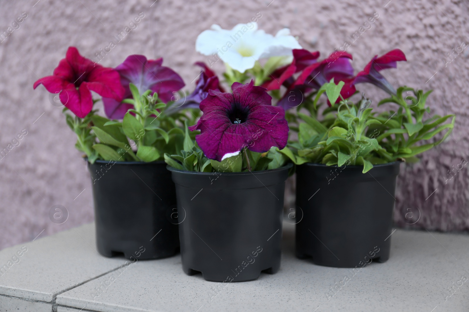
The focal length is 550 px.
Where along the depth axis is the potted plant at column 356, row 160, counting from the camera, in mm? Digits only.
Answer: 479
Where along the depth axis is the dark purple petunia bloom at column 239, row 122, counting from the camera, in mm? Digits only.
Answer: 453
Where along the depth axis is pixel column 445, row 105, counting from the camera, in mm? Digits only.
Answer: 566
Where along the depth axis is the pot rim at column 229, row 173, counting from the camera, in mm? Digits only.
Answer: 446
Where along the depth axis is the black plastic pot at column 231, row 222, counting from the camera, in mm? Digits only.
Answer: 455
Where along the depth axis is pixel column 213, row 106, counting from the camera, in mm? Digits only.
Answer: 446
